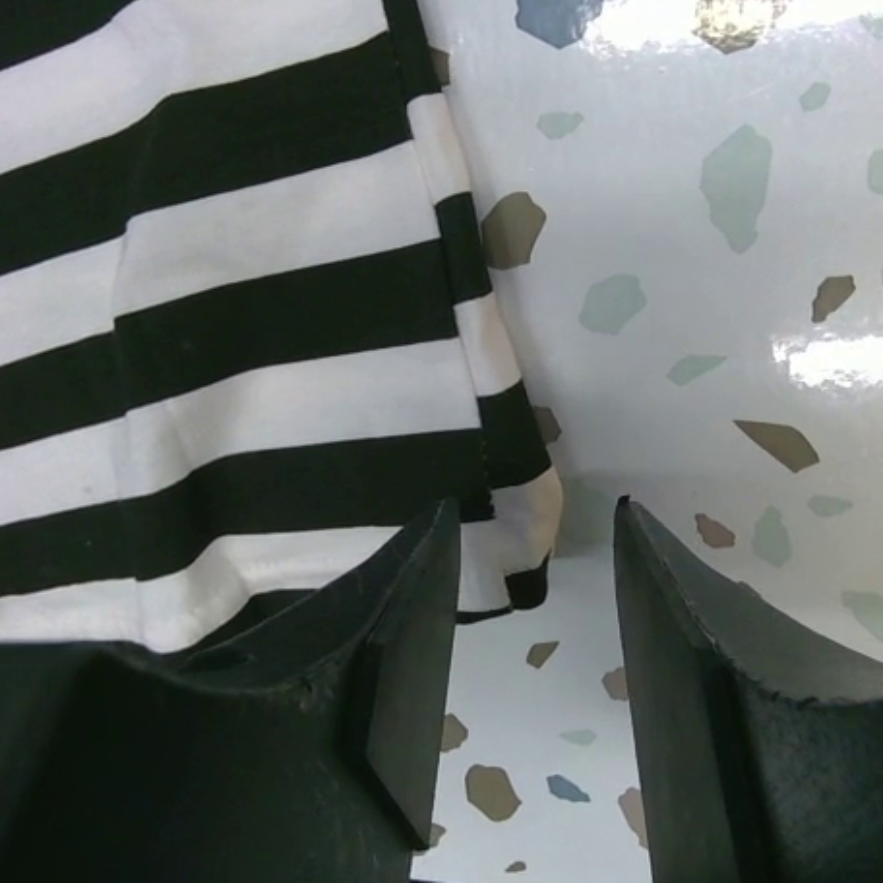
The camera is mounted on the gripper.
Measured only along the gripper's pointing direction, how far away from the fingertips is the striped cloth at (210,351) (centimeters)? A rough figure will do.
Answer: ~4 cm
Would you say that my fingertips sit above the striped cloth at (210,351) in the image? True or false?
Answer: False
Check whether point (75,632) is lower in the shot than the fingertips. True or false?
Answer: True
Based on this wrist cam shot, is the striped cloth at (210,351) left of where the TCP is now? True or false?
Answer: True
